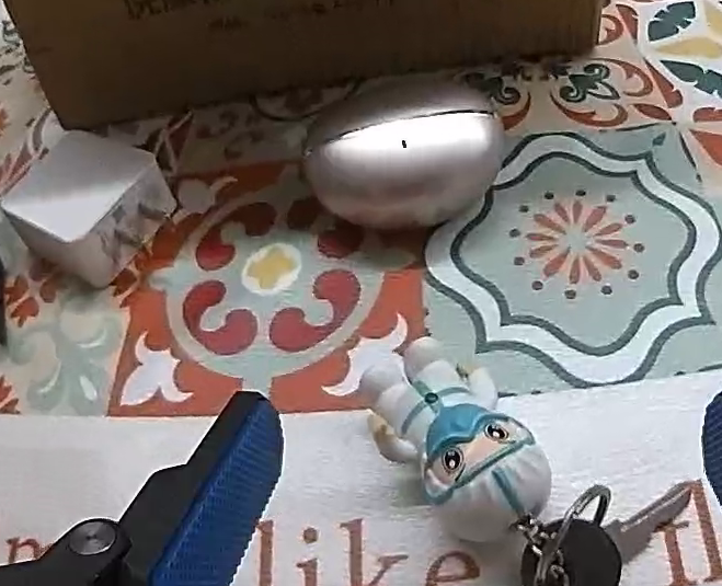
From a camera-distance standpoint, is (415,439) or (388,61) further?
(388,61)

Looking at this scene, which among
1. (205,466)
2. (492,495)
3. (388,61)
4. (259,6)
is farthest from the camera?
(388,61)

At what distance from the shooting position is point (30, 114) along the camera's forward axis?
11.57 inches

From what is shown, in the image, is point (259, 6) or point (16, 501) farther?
point (259, 6)

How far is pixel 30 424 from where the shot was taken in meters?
0.184

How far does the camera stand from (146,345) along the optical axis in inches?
7.66

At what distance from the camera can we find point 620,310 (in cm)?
17.1

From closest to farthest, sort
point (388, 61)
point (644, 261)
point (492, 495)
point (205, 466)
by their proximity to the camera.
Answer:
1. point (205, 466)
2. point (492, 495)
3. point (644, 261)
4. point (388, 61)

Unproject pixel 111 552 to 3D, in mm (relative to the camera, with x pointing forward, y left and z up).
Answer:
(77, 33, -33)

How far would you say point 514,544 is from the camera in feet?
0.459

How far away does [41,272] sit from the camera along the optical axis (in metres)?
0.224

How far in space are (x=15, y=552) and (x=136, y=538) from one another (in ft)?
0.360

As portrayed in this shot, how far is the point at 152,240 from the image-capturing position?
0.222 m

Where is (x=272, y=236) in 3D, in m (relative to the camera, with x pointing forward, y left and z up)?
(0.212, 0.028, 0.017)

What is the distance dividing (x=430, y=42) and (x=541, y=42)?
0.043m

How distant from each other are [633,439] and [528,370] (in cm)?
3.2

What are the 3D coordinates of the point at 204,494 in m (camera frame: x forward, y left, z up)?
(0.092, 0.023, -0.029)

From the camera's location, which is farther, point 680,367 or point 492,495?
point 680,367

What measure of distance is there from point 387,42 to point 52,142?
6.12 inches

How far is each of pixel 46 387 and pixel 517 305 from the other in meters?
0.143

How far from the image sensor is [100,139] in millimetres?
227

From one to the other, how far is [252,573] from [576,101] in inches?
7.38

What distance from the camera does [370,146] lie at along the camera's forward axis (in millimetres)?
189
